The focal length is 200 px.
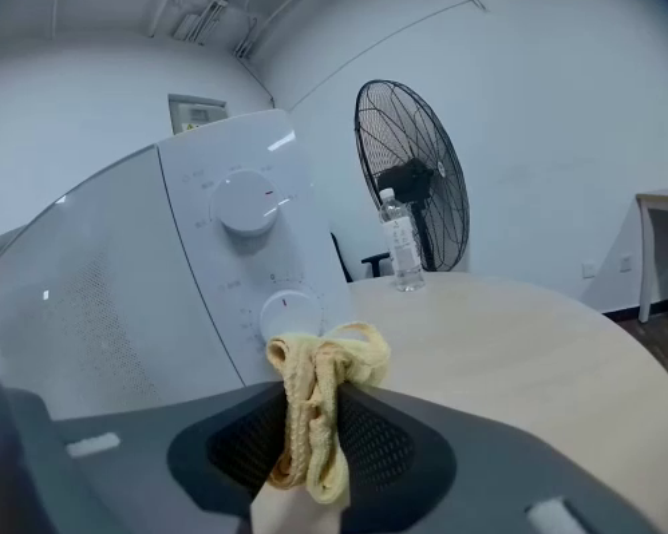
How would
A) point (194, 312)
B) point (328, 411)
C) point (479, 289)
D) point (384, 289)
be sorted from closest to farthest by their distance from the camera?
point (328, 411)
point (194, 312)
point (479, 289)
point (384, 289)

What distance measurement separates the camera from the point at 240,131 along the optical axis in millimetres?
119

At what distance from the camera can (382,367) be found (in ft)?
0.35

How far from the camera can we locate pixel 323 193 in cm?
151.3

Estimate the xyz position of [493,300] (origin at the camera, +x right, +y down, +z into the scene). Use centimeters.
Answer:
(23.9, 4.5, 26.1)

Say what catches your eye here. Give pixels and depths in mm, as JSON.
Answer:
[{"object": "yellow cloth", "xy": [316, 404], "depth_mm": 86}]

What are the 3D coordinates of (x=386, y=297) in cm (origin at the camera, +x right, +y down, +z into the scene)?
(11.5, 6.6, 43.6)

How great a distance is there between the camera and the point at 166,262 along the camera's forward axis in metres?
0.10

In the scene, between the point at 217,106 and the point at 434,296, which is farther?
the point at 217,106

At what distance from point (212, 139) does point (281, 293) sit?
0.12 metres

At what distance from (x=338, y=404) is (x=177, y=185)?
0.532 ft

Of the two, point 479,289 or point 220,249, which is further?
point 479,289

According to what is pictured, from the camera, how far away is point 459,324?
236 mm

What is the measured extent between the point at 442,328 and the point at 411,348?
5.5 cm

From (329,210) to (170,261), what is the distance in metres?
1.48

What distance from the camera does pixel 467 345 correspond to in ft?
0.62

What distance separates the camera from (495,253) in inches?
40.24

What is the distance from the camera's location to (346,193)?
1432 mm
